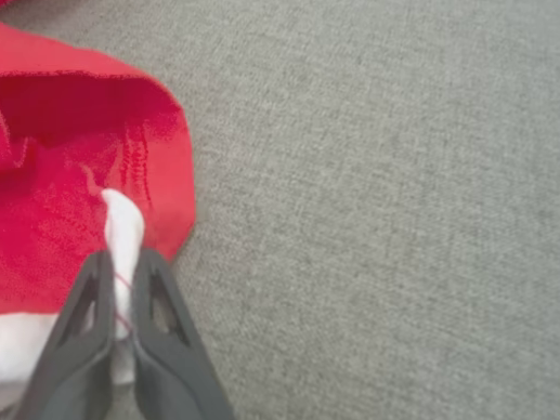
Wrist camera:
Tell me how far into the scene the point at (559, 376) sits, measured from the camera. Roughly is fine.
Somewhere near 11 cm.

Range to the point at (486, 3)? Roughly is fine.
22 cm from the camera.

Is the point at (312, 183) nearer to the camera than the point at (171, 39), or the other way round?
That's the point at (312, 183).

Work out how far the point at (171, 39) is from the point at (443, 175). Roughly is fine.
Around 9 cm.

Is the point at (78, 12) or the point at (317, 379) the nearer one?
The point at (317, 379).

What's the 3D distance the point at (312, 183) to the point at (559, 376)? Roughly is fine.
My estimate is 6 cm.

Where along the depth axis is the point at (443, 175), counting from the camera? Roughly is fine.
Approximately 15 cm.

